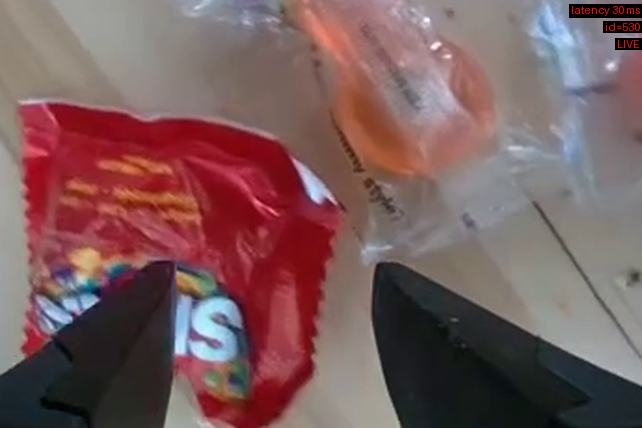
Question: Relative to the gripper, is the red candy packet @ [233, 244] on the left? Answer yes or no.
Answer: Yes.

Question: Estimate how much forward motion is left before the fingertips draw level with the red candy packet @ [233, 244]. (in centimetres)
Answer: Something like 0.6 cm.

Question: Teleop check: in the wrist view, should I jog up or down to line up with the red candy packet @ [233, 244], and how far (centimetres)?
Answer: Estimate: 0.7 cm up.

